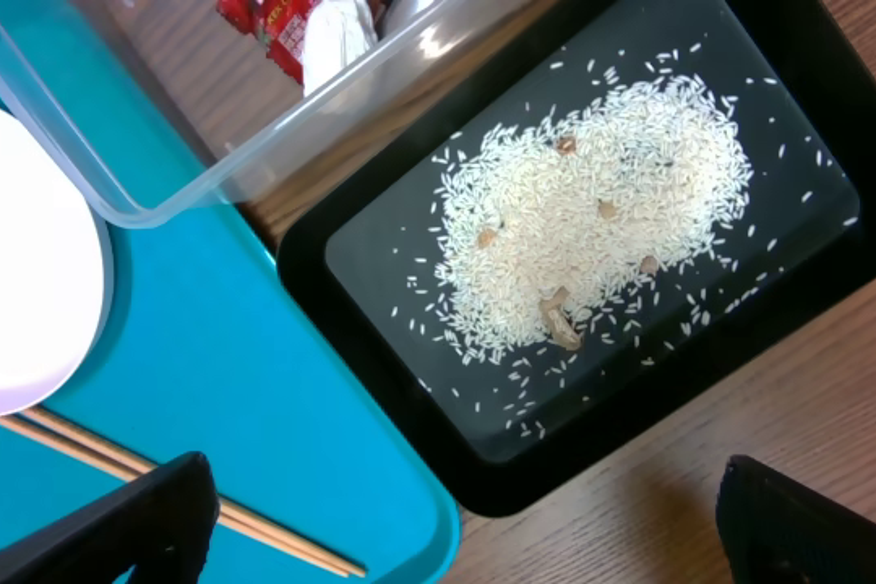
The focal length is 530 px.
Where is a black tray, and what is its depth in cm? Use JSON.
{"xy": [498, 469], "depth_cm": 30.9}
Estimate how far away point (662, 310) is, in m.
0.290
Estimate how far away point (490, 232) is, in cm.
28.5
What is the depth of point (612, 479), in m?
0.311
